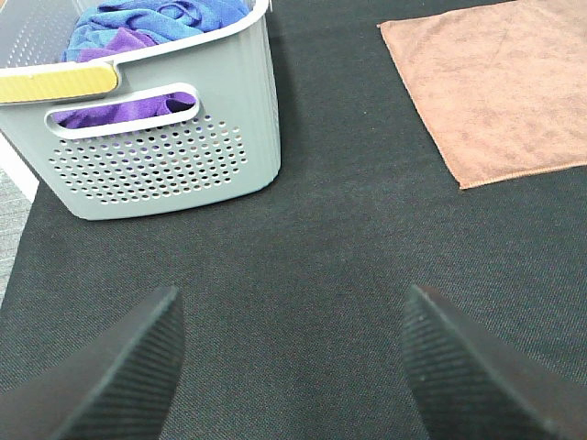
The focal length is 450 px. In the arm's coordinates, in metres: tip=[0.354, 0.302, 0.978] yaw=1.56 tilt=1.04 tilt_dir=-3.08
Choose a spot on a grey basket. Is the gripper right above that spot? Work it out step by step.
Grey basket: pixel (164, 157)
Going straight down, the gripper lands: below the picture
Offset right in the picture ≈ -0.131 m
Offset up in the picture ≈ 0.234 m
Picture right, in the arm's axes = (cos(yaw), sin(yaw)) = (cos(1.56), sin(1.56)) = (0.011, 1.000)
Picture up, in the arm's axes = (-sin(yaw), cos(yaw)) = (-1.000, 0.011)
Move = offset right × picture right + offset up × picture up = -0.131 × (0.011, 1.000) + 0.234 × (-1.000, 0.011) = (-0.235, -0.128) m
Goal = tip + move = (0.354, 0.302) + (-0.235, -0.128) = (0.119, 0.174) m
Length of the move = √((-0.235)² + (-0.128)²) = 0.268 m
Lined up (within 0.02 m)? 0.268 ≥ 0.02, so no
